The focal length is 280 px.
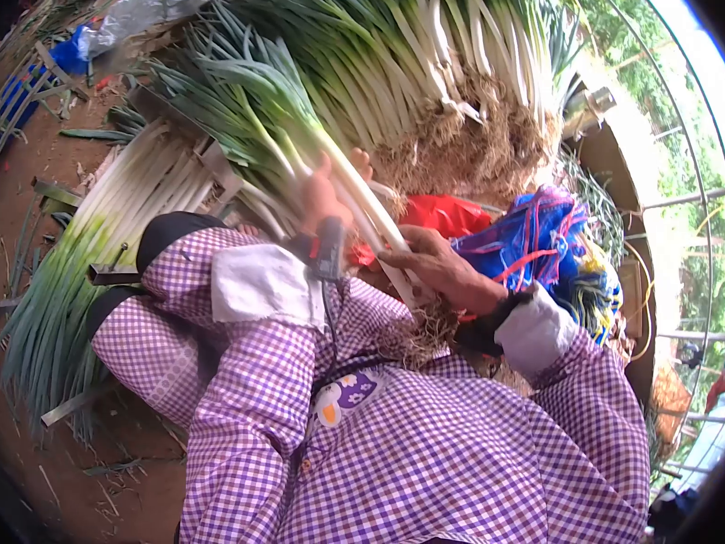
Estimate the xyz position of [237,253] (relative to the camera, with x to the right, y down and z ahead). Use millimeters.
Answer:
(-128, -19, 266)

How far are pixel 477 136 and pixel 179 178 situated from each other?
2.259ft

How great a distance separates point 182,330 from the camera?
0.974ft

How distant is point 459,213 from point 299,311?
2.215 ft

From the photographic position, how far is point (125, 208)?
0.45 m

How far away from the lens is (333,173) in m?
0.39

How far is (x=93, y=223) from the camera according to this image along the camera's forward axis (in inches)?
16.38

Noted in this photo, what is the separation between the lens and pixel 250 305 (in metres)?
0.26

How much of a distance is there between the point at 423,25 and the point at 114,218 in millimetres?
869

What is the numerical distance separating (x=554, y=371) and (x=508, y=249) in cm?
39.9

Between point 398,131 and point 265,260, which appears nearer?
point 265,260

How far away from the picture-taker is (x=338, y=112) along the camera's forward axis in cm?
65.3

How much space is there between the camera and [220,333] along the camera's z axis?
302 millimetres

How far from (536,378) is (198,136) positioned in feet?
2.47

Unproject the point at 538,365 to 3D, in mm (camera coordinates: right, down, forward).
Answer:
(226, 121, 292)

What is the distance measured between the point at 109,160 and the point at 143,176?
0.37 meters

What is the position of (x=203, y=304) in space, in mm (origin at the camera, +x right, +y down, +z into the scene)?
(-178, 38, 275)

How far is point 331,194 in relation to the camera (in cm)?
36.8

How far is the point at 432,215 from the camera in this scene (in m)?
0.81
